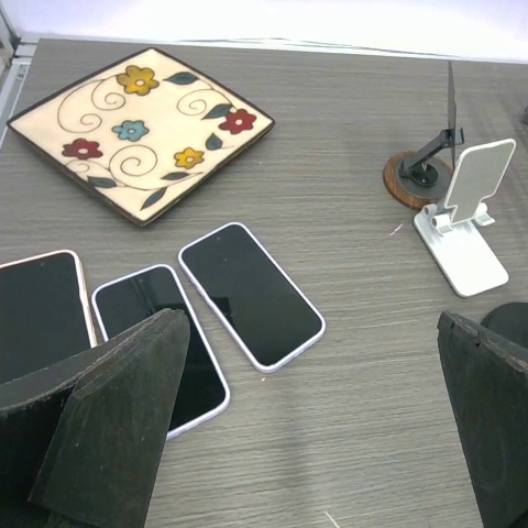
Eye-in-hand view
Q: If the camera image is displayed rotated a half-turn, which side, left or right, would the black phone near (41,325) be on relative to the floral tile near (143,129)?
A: right
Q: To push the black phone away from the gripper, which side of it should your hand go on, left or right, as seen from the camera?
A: right
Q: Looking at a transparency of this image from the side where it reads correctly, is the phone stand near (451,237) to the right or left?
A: right
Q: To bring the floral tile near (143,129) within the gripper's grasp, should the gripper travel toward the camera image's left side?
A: yes
